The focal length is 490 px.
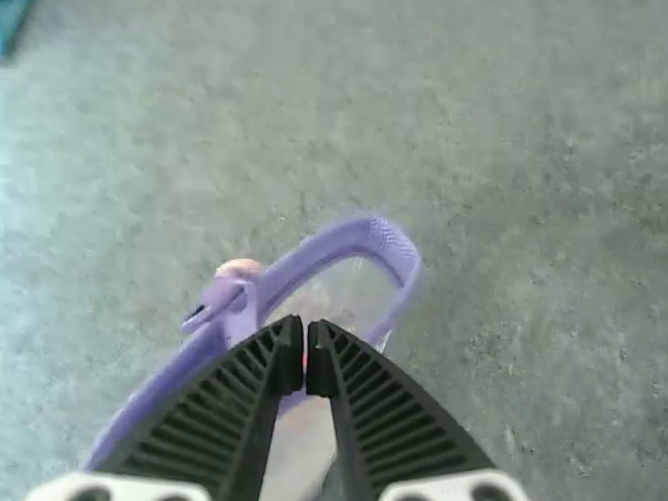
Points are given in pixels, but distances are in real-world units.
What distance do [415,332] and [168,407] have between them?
0.232 m

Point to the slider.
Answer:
[218, 302]

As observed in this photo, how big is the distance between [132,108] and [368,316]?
0.865 feet

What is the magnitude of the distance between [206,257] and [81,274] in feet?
0.360

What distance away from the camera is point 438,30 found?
1.117ft

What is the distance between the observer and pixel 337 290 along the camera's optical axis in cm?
32.6

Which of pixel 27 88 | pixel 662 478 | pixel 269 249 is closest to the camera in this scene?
pixel 662 478

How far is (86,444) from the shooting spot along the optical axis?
344 millimetres

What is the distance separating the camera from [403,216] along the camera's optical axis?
1.064 feet

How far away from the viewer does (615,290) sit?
282mm

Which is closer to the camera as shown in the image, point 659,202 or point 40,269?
point 659,202

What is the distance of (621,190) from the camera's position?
290 millimetres

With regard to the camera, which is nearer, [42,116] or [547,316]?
[547,316]

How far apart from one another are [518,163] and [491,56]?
0.248 feet

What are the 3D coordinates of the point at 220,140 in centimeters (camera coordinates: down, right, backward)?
(-8.4, -8.7, -37.7)

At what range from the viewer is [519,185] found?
307 millimetres

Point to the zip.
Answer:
[384,247]

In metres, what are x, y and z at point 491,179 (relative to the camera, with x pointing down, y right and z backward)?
(-0.045, 0.100, -0.313)

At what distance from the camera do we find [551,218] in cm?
29.9
